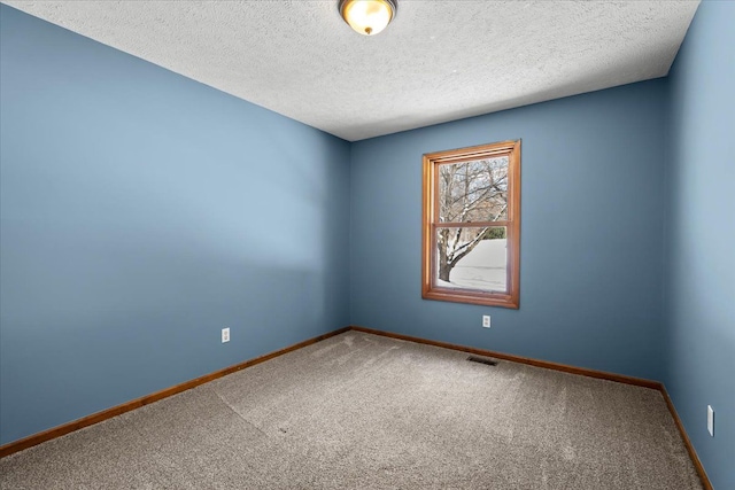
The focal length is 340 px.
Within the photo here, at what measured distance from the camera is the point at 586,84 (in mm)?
2764

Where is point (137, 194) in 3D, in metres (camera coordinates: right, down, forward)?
(-1.60, -0.35, 2.38)

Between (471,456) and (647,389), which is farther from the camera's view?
(647,389)

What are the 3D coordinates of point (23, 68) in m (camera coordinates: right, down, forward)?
(-1.92, -0.99, 1.91)

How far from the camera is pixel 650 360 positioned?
2.67m

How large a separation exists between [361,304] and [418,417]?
2.16 m

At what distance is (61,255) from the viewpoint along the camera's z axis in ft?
6.70

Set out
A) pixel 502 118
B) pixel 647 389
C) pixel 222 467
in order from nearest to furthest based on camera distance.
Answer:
pixel 222 467, pixel 647 389, pixel 502 118

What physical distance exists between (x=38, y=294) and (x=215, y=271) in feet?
3.62

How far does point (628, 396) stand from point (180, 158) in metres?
3.81

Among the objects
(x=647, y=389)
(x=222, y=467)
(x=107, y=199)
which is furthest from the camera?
(x=647, y=389)

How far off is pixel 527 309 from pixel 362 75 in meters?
2.52

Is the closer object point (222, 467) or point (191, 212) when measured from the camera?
point (222, 467)

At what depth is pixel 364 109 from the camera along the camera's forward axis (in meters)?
3.32

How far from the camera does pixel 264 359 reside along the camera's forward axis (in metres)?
3.28

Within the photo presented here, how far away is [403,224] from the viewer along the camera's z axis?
13.0 feet

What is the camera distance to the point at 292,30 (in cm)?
206

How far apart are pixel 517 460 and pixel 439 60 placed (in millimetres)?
2526

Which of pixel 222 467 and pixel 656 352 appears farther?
pixel 656 352

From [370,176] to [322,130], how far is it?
79 centimetres

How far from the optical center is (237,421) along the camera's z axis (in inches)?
85.8

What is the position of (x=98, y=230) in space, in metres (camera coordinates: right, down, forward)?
(-1.73, -0.10, 2.19)

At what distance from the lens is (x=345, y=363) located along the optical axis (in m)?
3.24
